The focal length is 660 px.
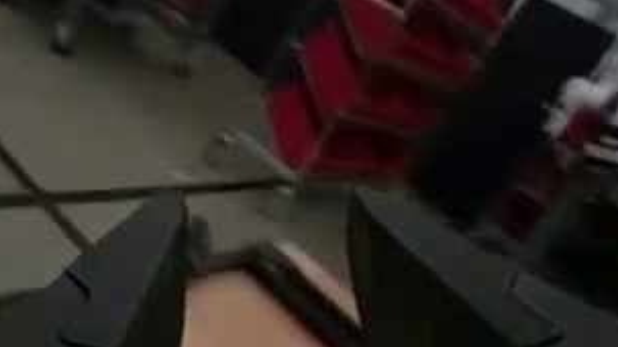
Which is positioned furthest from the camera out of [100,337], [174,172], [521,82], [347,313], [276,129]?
[521,82]

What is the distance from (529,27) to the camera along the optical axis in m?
4.594

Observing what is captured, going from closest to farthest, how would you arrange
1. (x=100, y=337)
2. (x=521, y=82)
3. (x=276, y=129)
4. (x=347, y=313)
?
(x=100, y=337)
(x=347, y=313)
(x=276, y=129)
(x=521, y=82)

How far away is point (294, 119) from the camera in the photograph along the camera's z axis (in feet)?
11.279

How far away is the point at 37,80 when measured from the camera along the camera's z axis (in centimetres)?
295.9

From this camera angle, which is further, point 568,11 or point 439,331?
point 568,11

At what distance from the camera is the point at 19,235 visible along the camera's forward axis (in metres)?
1.885

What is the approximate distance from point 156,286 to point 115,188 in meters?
2.568

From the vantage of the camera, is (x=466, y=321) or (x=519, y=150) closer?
(x=466, y=321)

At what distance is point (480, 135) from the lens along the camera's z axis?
4.670 metres

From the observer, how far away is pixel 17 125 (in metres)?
2.458

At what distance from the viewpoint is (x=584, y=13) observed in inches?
186.09

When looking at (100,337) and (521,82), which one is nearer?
(100,337)

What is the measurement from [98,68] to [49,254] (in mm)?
1945

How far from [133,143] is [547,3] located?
3066 millimetres

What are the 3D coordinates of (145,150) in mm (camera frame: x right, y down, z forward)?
(-768, -109, 3030)

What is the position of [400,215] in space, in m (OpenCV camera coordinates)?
(0.013, 0.006, 0.099)

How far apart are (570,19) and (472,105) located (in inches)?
33.23

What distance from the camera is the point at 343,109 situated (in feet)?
10.725

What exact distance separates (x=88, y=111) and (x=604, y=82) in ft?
7.186

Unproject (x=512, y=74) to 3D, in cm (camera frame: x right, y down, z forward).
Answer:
(133.8, -67.1, 459.2)

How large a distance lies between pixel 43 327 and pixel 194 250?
0.732 m

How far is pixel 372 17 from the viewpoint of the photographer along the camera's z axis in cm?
311.6
